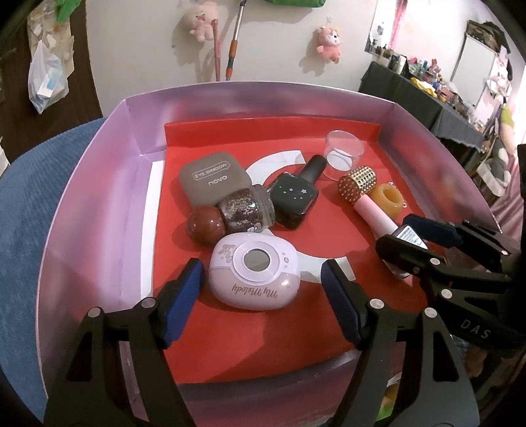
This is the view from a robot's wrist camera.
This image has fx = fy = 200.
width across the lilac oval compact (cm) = 5.0
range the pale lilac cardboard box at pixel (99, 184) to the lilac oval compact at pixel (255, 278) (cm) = 11.7
